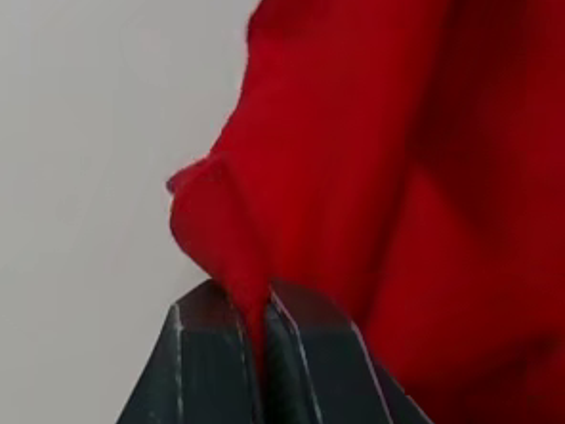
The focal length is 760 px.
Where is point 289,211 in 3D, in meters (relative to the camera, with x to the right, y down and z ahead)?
(0.001, 0.000, 0.110)

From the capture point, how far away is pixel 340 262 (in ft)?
0.348

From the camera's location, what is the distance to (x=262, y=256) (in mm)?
101

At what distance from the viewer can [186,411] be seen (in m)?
0.065

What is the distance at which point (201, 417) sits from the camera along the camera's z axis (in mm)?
65

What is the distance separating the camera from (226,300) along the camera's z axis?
8.5cm

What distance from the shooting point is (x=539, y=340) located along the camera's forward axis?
105 millimetres

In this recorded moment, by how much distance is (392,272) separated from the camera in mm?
112

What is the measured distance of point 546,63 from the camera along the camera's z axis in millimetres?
146

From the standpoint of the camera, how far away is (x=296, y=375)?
0.071 meters
